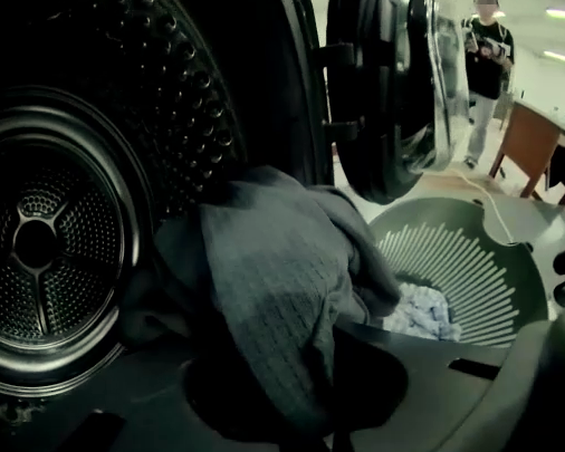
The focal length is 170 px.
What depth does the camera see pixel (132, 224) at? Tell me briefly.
Depth: 33.8 cm.
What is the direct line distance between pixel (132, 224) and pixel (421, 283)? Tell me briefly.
About 76.7 cm.
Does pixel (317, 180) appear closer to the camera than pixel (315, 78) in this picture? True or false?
False.
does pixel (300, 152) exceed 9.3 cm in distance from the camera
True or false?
True.
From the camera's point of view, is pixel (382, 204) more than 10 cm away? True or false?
True.
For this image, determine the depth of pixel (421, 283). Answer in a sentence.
It's about 37.0 cm away.
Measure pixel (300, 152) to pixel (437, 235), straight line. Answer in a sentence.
It comes to 33.2 cm.
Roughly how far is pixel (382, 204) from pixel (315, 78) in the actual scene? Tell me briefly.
22.7 cm
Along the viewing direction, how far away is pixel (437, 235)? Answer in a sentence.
It's roughly 26.9 cm from the lens.
